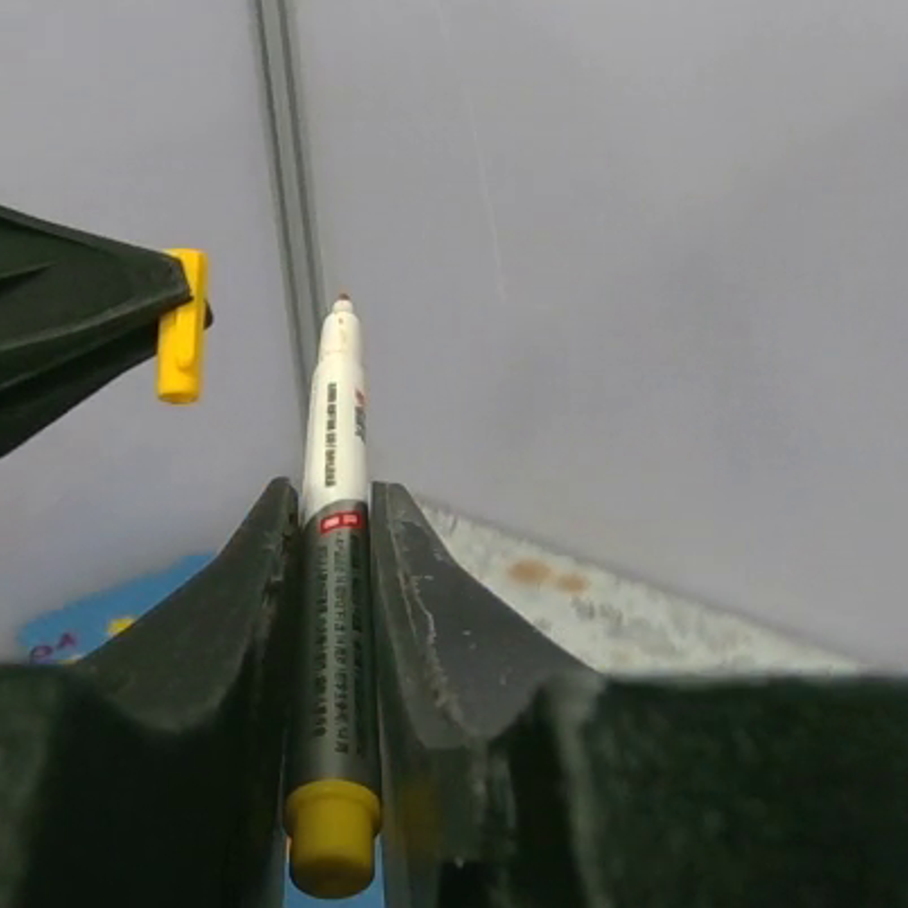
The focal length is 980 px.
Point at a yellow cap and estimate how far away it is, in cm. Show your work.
Pixel: (177, 342)
Edges: (177, 403), (184, 250)
Apparent span = √((184 - 177)² + (403 - 250)²) = 153 px
Actual span ≈ 4.0 cm
Distance = focal length × actual span / apparent span = 980 × 4.0 / 153 = 25.6 cm
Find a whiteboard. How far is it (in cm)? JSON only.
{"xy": [802, 114], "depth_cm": 61.1}
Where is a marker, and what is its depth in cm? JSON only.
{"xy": [330, 809], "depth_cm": 9.5}
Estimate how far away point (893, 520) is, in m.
0.66
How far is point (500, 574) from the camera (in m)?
0.87
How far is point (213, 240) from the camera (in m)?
0.91
